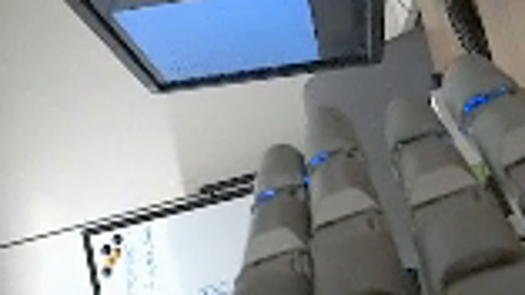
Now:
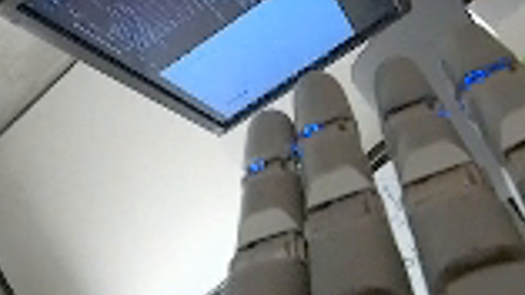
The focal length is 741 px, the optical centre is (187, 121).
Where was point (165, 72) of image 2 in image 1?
[119, 15]
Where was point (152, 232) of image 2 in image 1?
[62, 142]
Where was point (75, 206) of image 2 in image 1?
out of view
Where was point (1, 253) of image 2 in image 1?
out of view
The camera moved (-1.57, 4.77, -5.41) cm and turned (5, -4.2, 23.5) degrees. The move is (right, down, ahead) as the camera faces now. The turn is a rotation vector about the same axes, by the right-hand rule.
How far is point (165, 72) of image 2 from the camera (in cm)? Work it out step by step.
Match in image 1: (119, 15)
Lens distortion: small, but non-square pixels can throw off triangulation
Estimated depth ≈ 99.2 cm
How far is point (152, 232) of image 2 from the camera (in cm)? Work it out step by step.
Match in image 1: (62, 142)
Lens distortion: small, but non-square pixels can throw off triangulation
Estimated depth ≈ 243.2 cm
